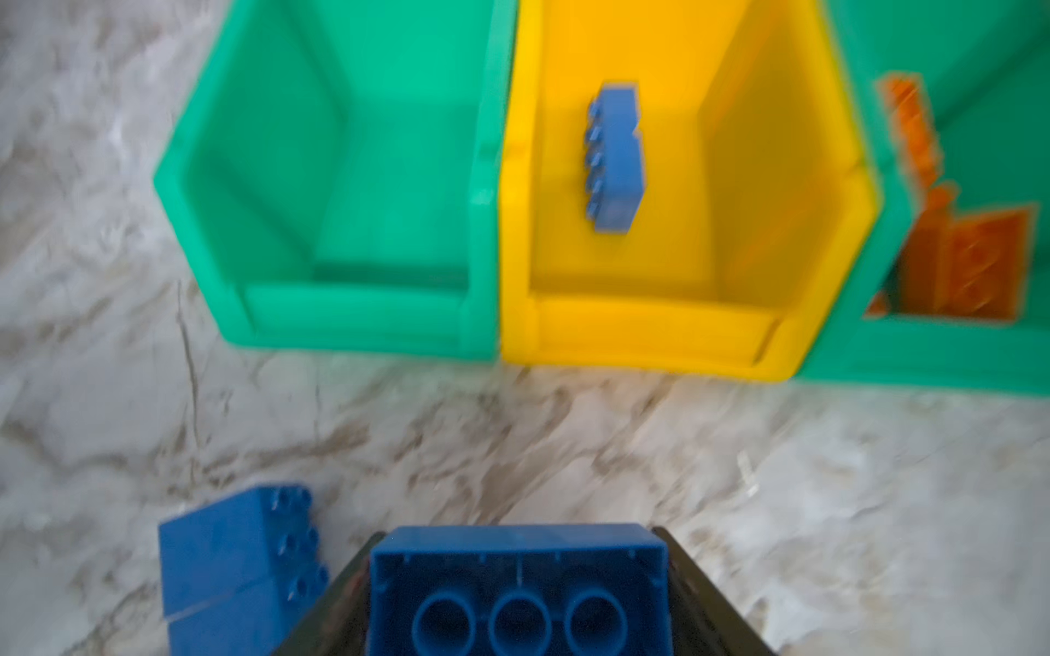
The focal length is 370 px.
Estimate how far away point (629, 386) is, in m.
0.17
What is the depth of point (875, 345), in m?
0.14
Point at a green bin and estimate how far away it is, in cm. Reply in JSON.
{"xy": [330, 169], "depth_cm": 20.5}
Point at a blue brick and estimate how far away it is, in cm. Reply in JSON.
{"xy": [614, 158], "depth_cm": 17.6}
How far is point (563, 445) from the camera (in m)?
0.17
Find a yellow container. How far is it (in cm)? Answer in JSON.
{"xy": [705, 292], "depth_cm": 18.9}
